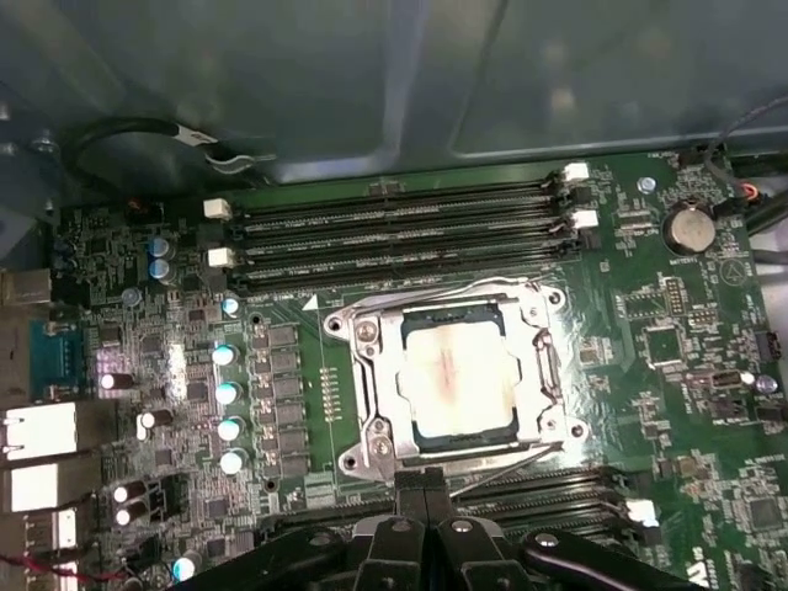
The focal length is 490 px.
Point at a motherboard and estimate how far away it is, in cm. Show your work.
Location: (286, 345)
Endpoints: (30, 371), (777, 371)
Span in the image = 777 − 30 = 747 px
Real span ≈ 30.6 cm
Depth = focal length × real span / span in the image = 490 × 30.6 / 747 = 20.1 cm
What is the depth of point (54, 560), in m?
0.17
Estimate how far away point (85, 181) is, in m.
0.17
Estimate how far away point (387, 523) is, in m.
0.11
